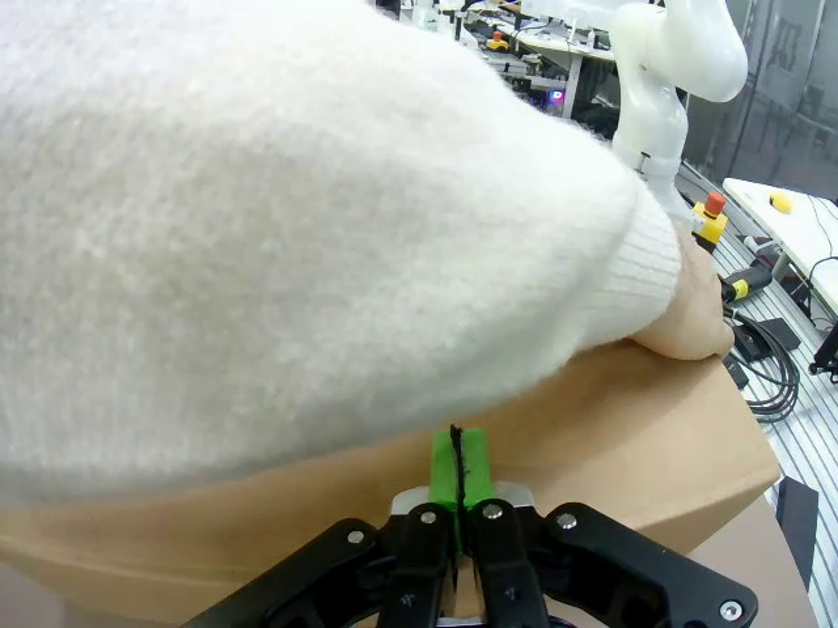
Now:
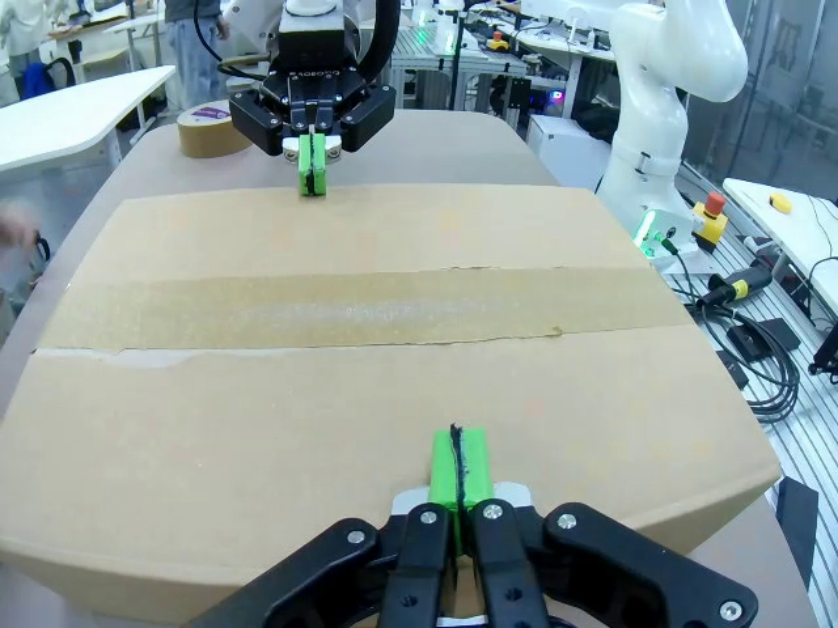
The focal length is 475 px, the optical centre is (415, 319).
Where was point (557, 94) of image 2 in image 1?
[557, 94]
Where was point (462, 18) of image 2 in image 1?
[461, 18]
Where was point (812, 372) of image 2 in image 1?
[812, 371]
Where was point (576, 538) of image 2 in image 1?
on the gripper
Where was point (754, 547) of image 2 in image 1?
[754, 547]
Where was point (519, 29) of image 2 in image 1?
[519, 29]
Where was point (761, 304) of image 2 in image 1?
[761, 304]
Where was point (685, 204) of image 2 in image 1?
[685, 204]
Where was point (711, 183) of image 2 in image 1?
[711, 183]
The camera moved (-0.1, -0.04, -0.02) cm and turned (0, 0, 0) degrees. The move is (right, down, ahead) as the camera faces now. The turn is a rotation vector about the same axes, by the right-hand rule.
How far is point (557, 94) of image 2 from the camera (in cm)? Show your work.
Match in image 1: (557, 94)
Lens distortion: too large to triangulate
Depth ≈ 217.6 cm
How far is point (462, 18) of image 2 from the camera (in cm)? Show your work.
Match in image 1: (461, 18)
Lens distortion: too large to triangulate
Depth ≈ 164.7 cm
